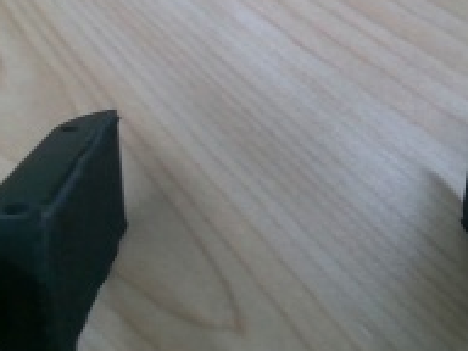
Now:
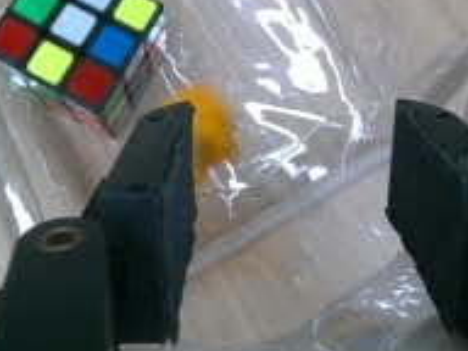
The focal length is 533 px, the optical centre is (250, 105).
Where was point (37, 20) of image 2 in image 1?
out of view
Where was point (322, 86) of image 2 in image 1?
out of view
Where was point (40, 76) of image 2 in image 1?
out of view
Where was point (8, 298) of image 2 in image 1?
on the gripper
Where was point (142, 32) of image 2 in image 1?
out of view
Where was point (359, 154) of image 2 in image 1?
out of view
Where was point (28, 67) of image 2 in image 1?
out of view
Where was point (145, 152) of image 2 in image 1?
on the gripper
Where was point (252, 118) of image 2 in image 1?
out of view
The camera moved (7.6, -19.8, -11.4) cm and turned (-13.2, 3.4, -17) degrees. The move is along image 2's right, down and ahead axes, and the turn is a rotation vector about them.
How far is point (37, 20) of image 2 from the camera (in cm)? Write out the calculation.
Same point in image 1: out of view, so can't triangulate
Depth ≈ 22.0 cm
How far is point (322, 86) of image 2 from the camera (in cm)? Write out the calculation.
Same point in image 1: out of view, so can't triangulate
Depth ≈ 29.5 cm
